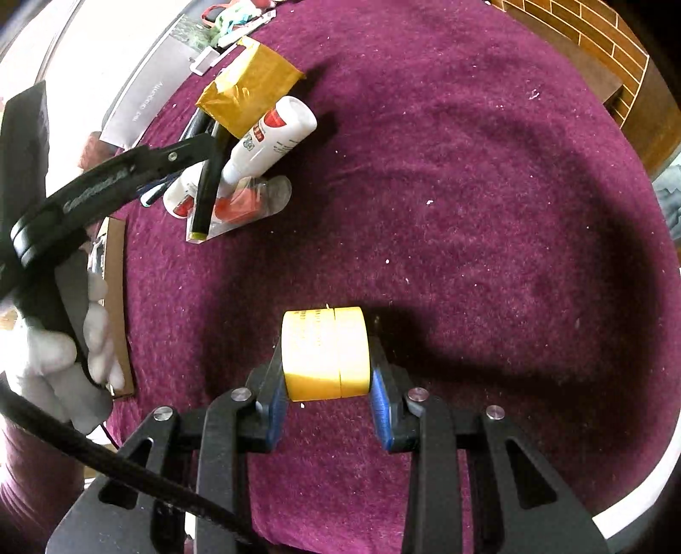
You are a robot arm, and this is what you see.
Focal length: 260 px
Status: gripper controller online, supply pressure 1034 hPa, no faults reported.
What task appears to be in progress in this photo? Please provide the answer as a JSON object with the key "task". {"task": "gripping a yellow cylindrical object above a cloth-covered surface"}
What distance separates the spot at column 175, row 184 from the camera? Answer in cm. 18.2 cm.
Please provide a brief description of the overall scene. A gripper with dark jaws holds a yellow cylindrical object over a surface covered with maroon cloth. A cluster of small items, including white bottles, lies towards the upper left. A gloved hand grasps a dark handle at the left edge, and a brick-patterned area is visible in the upper right corner.
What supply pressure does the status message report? 1034 hPa
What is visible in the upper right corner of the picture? It is an orange-brown surface with a brick pattern and light-coloured lines.
